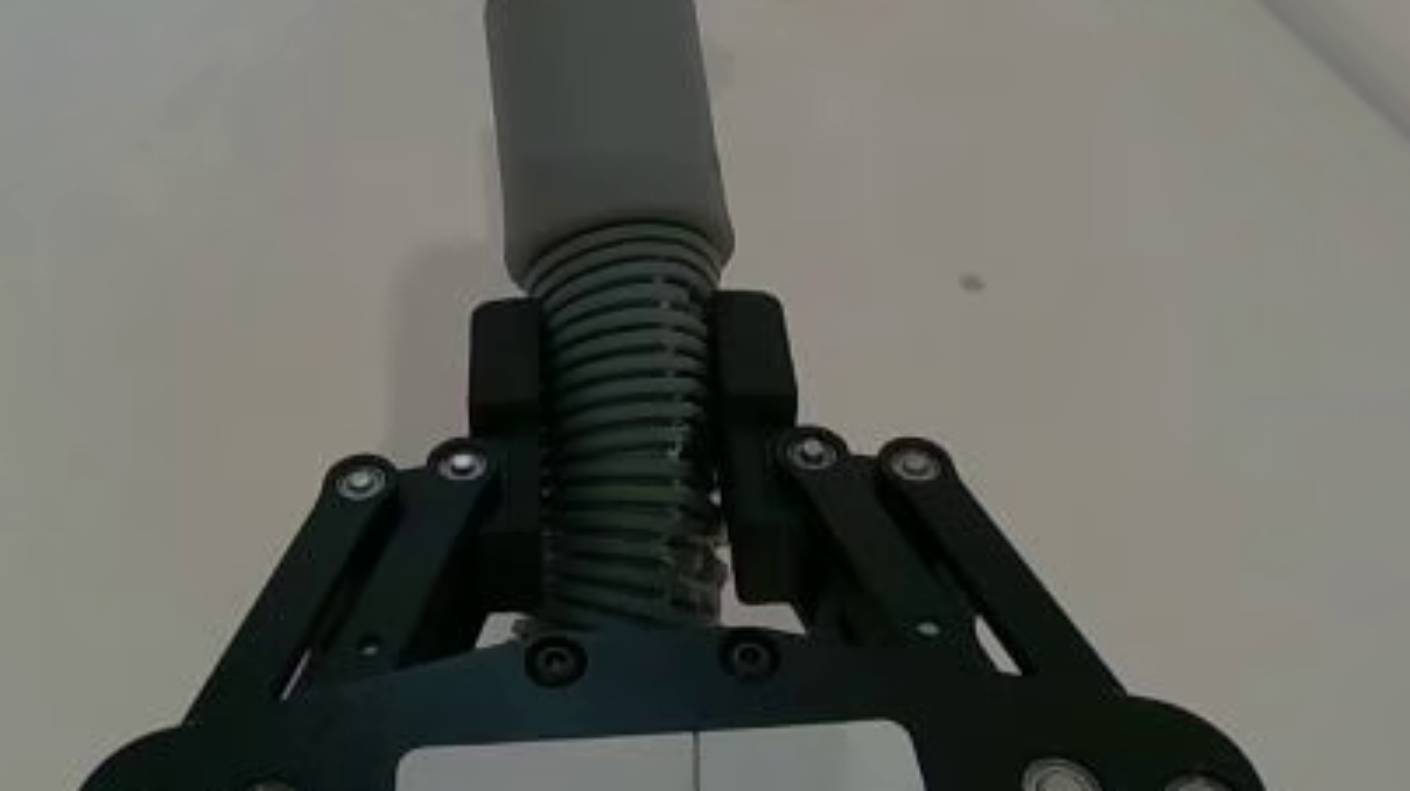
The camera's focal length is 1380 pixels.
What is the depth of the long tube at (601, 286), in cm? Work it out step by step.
True size ≈ 2.3 cm
Edge pixels: (525, 293), (717, 277)
Size in the image = √((717 − 525)² + (293 − 277)²) = 193 px
Depth = focal length × true size ÷ size in the image = 1380 × 2.3 ÷ 193 = 16.4 cm
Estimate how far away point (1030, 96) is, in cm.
37.2
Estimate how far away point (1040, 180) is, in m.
0.356
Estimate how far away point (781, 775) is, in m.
0.105
